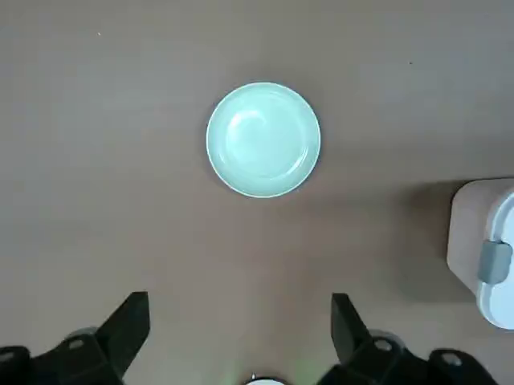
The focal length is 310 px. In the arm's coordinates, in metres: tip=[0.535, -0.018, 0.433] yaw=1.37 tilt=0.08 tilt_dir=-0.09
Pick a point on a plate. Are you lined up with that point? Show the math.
Plate: pixel (263, 128)
Where the gripper would land: (255, 176)
Error right in the image ≈ 0.014 m
Error up in the image ≈ 0.087 m
Image right, in the arm's axes = (cos(yaw), sin(yaw)) = (cos(1.37), sin(1.37)) = (0.199, 0.980)
Image up, in the arm's axes = (-sin(yaw), cos(yaw)) = (-0.980, 0.199)
Move = error right × image right + error up × image up = 0.014 × (0.199, 0.980) + 0.087 × (-0.980, 0.199) = (-0.082, 0.031) m
Target = tip + move = (0.535, -0.018) + (-0.082, 0.031) = (0.453, 0.013) m
Length of the move = √((-0.082)² + 0.031²) = 0.088 m
Lined up (within 0.02 m)? 0.088 ≥ 0.02, so no
